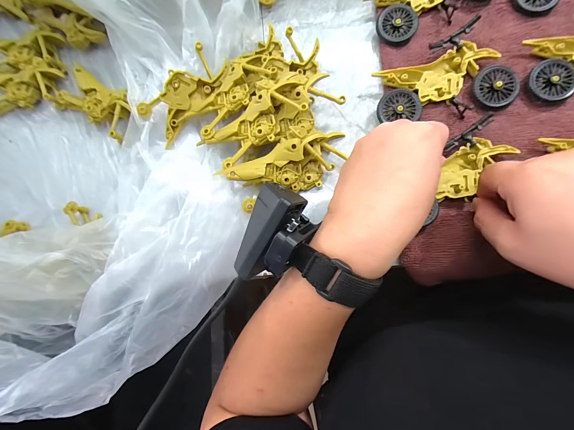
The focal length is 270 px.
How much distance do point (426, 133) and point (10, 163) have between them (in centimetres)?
42.8

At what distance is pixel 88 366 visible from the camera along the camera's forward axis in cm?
20.7

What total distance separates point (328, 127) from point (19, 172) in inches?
13.66

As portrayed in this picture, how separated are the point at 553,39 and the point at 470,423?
31.9 cm

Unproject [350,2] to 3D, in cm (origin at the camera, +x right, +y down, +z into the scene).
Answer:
(6.7, -22.4, 28.2)

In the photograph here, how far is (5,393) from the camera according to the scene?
19.1 centimetres

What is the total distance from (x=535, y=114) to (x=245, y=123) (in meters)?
0.258

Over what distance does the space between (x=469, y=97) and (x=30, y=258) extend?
39.7 cm

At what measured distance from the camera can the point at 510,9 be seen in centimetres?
25.3

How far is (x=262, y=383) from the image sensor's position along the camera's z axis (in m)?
0.208

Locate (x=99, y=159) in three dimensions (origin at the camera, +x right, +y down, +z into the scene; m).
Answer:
(-0.203, -0.060, 0.287)

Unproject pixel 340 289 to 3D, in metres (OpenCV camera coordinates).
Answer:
(0.034, 0.047, 0.168)

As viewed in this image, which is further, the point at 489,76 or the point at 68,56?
the point at 68,56

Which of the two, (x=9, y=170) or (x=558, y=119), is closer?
(x=558, y=119)

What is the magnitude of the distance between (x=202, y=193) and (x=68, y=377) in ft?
0.582

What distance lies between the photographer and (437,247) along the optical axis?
22.6 cm

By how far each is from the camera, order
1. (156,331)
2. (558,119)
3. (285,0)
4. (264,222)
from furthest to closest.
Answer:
(285,0)
(558,119)
(156,331)
(264,222)

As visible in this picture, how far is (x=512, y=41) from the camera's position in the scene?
251mm

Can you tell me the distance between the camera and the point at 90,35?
0.964ft

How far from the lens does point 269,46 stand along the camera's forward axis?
0.273 m

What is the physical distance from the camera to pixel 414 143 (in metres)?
0.168

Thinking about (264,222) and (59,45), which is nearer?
(264,222)

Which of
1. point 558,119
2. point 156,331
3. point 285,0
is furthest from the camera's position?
point 285,0
